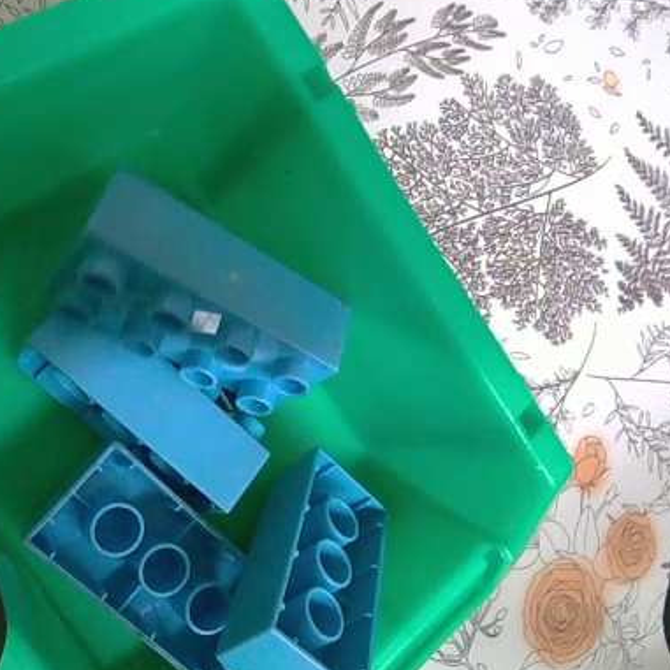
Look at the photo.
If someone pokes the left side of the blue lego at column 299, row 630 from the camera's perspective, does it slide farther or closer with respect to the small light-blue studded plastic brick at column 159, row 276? Farther
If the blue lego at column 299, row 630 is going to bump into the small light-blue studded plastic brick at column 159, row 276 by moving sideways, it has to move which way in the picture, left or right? Left
